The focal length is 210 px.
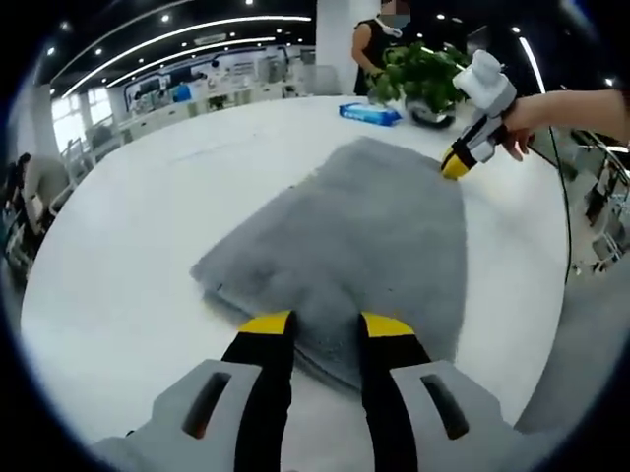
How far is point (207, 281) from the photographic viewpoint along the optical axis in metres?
0.131

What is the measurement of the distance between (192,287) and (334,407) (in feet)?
0.457

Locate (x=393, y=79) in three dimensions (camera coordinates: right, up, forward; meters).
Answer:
(0.213, 0.458, 0.489)

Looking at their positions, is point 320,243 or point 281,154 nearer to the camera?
point 320,243

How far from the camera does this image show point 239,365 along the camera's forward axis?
6.3 centimetres

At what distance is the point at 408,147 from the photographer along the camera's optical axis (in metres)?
0.388

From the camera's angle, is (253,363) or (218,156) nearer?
(253,363)

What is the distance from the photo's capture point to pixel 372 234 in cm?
17.5

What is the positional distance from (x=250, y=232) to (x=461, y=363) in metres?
0.190

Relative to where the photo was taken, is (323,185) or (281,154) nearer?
(323,185)

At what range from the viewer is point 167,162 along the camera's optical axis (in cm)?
35.4

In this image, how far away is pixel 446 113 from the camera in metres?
0.491

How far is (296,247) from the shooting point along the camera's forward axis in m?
0.157

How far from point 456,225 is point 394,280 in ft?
0.366

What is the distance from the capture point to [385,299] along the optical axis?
0.428 feet

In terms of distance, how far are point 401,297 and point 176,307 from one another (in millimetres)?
172

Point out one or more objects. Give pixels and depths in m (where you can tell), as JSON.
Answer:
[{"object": "potted plant", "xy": [422, 75], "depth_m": 0.435}, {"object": "white round table", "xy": [129, 255]}, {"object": "blue wipes pack", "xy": [370, 113], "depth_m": 0.504}, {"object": "person", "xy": [379, 44]}, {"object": "grey towel", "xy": [363, 236], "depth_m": 0.172}]

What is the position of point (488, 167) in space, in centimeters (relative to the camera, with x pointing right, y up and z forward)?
(39.4, 14.8, 36.7)
